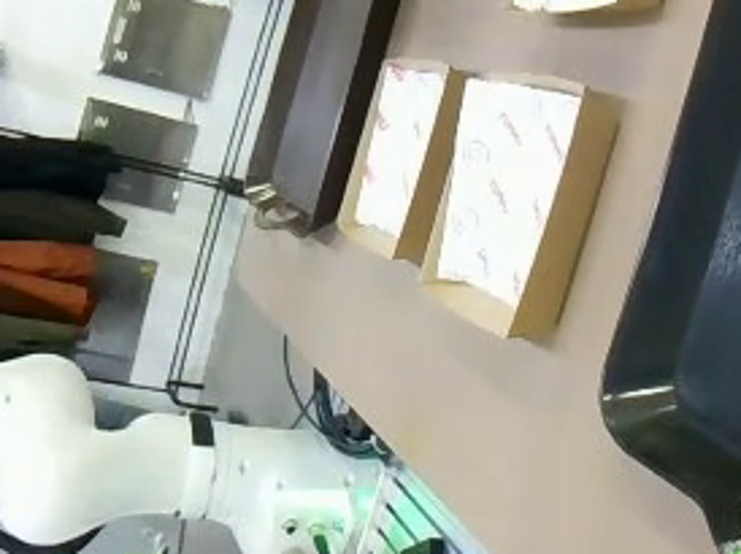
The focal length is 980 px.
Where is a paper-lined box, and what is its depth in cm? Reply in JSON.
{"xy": [396, 193], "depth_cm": 73.8}
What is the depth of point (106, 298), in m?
4.277
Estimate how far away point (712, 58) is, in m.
0.421
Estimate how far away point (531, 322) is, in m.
0.540
